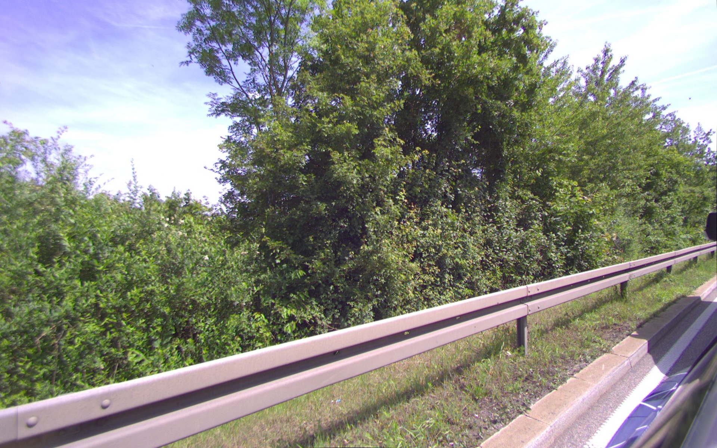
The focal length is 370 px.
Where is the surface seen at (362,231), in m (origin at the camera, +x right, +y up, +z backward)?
(0.14, -0.17, -5.85)

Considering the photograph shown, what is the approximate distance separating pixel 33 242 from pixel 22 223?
0.19m

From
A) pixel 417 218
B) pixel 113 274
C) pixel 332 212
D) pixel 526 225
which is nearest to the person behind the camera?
pixel 113 274

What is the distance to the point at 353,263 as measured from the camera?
5.41 m

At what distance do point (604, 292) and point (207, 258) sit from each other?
25.1 ft

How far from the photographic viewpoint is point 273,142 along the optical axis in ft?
17.9

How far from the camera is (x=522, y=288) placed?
884 centimetres

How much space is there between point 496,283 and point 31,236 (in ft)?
25.1

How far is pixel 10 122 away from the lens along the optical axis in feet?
14.1

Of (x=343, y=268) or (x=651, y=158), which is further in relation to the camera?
(x=651, y=158)

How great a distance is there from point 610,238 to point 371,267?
8.93m

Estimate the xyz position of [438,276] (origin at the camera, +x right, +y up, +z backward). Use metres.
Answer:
(1.57, -1.02, -6.90)

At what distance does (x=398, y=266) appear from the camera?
5.44 m

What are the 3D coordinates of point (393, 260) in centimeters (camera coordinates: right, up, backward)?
(64, -63, -597)

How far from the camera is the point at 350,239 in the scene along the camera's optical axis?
626 cm

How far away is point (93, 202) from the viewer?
3.92 meters

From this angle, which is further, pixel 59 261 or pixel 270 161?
pixel 270 161

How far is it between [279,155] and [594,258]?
32.5 ft

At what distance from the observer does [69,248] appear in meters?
3.60

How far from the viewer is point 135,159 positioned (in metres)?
4.40

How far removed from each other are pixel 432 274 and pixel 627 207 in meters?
12.2

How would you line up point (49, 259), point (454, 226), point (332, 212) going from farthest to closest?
point (454, 226), point (332, 212), point (49, 259)

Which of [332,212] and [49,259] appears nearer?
[49,259]
